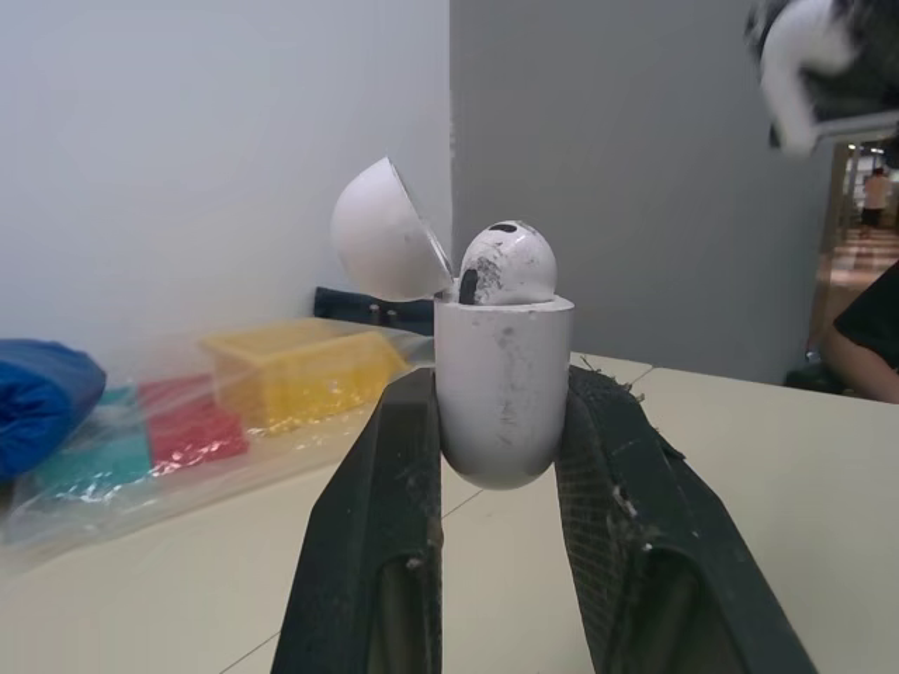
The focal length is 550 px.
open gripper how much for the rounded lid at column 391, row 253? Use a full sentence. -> A gripper closing on the rounded lid at column 391, row 253 needs an opening of about 12 millimetres.
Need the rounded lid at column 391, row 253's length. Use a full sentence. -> The span of the rounded lid at column 391, row 253 along its longest direction is 19 millimetres.
